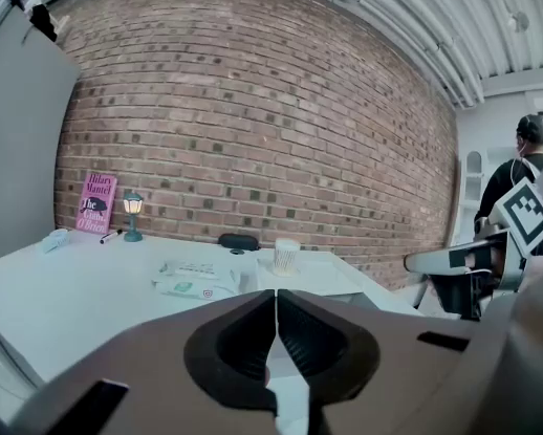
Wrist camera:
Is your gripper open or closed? Nearly or fully closed
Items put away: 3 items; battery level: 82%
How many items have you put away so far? 3 items
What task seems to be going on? Unclear, perhaps tidying a table
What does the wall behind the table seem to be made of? The wall seems to be made of brick.
Is it the spot near (310, 274) or the spot at pixel (383, 233) that's closer to the camera? The closer one is the spot near (310, 274).
